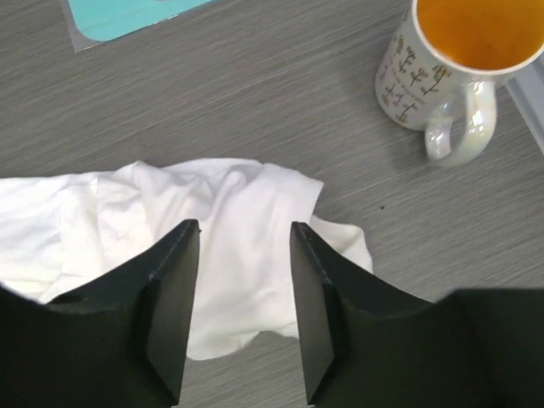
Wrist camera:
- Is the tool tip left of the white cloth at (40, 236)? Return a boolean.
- false
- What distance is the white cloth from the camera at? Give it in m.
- 0.331 m
